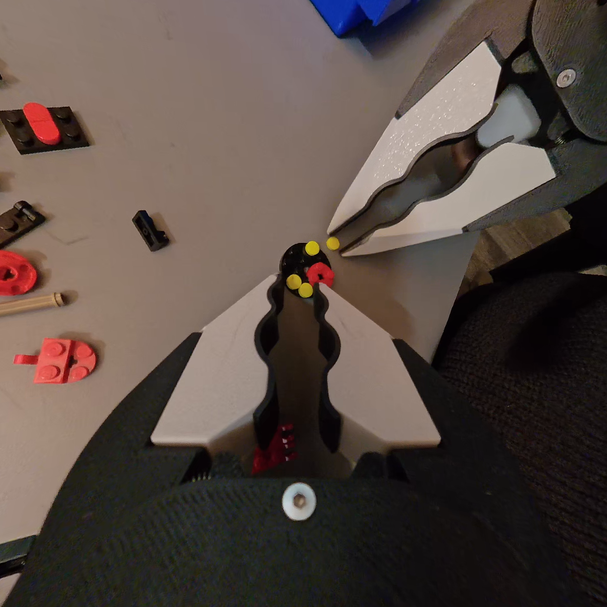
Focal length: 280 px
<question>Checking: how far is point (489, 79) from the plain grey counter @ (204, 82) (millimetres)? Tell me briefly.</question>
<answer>Taking depth into account, point (489, 79) and the plain grey counter @ (204, 82) are 139 millimetres apart.</answer>
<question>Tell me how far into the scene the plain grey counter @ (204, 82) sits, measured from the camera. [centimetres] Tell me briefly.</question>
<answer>The estimated depth of the plain grey counter @ (204, 82) from the camera is 16 centimetres.</answer>
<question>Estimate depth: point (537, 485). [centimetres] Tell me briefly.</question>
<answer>Relative to the camera, point (537, 485) sits at a depth of 13 centimetres.</answer>
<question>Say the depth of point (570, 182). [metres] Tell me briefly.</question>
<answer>Measured from the camera, point (570, 182) is 0.12 metres away.</answer>
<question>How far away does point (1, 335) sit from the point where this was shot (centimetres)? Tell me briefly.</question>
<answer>From where the picture was taken, point (1, 335) is about 10 centimetres away.</answer>
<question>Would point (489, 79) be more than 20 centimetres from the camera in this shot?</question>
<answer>No</answer>
